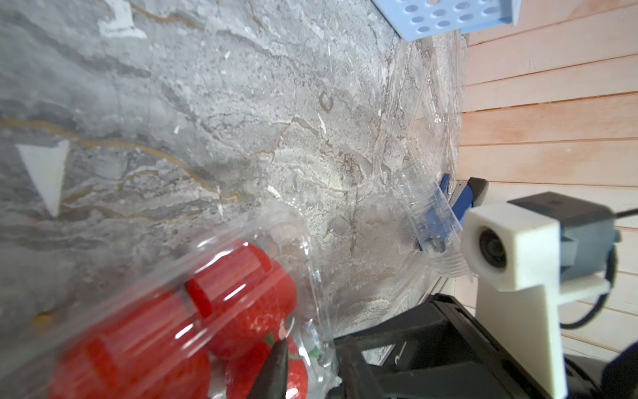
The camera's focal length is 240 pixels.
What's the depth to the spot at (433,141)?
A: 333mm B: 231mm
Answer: A
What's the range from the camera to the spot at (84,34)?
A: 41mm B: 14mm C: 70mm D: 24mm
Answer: C
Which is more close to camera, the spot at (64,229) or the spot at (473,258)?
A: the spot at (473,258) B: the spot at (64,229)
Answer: B
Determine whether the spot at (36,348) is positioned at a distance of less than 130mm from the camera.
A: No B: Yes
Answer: B
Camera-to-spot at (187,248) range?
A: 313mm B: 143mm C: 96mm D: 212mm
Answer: C
